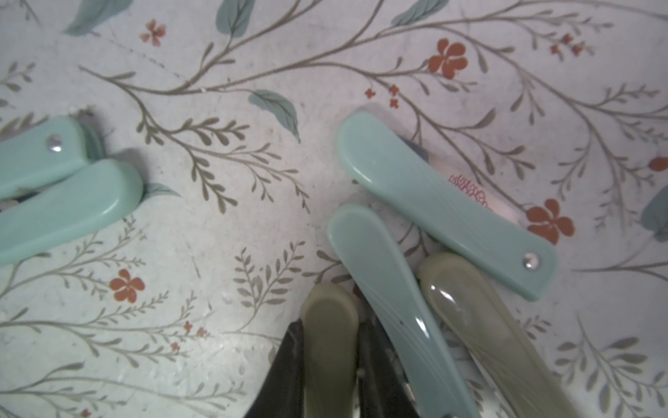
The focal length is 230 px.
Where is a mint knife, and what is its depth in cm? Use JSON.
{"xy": [390, 289], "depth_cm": 9.2}
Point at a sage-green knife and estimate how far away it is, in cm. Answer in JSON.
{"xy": [331, 347], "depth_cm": 8.7}
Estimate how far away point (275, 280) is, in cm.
10.0
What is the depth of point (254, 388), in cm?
10.1
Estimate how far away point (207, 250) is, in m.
0.101
